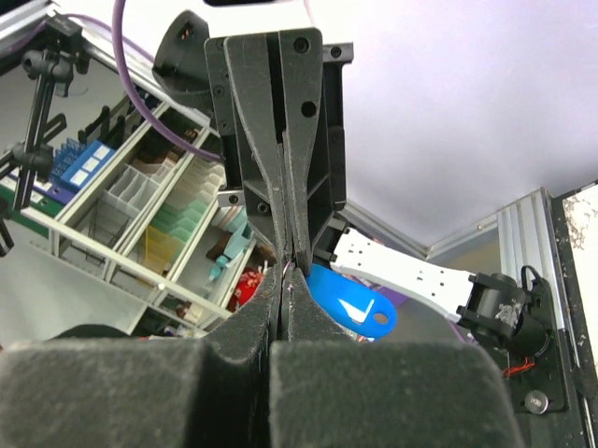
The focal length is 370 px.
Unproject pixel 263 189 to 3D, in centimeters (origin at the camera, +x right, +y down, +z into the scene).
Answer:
(-2.0, -2.0, 20.0)

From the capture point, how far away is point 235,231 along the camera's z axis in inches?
95.86

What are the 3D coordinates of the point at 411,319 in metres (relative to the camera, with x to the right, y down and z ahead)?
(0.241, 0.205, 0.800)

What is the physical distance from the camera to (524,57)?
0.517 m

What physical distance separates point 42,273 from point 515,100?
97.21 inches

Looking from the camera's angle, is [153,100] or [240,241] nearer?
[240,241]

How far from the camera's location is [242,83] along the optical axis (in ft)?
0.583

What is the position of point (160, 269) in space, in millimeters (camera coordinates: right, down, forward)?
(-814, 249, 2107)

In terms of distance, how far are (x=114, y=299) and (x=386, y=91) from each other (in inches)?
87.03

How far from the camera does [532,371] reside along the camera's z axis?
510 mm

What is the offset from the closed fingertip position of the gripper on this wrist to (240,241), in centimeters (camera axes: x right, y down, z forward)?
(-38.6, 7.8, 221.7)

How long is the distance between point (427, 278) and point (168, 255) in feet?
6.165

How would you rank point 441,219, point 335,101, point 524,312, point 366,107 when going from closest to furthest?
point 335,101 < point 524,312 < point 366,107 < point 441,219

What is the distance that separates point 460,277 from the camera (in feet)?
1.619

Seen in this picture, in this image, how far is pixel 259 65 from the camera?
0.179m

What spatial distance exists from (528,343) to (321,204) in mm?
450

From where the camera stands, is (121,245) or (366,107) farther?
(121,245)

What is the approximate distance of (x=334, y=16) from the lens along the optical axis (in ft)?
1.792

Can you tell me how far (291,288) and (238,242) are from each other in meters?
2.297

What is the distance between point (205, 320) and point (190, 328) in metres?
0.135

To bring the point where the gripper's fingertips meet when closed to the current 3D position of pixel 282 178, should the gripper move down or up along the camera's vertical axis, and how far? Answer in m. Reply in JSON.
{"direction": "up", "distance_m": 0.041}

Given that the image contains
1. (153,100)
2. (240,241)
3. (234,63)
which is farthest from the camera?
(153,100)

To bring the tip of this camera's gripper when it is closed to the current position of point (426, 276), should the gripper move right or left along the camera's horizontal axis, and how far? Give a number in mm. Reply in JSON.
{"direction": "right", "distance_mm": 177}

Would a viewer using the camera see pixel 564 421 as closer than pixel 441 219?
Yes

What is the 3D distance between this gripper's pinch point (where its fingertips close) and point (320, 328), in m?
0.066

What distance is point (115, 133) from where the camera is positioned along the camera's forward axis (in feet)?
7.654

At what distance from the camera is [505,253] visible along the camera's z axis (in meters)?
0.672
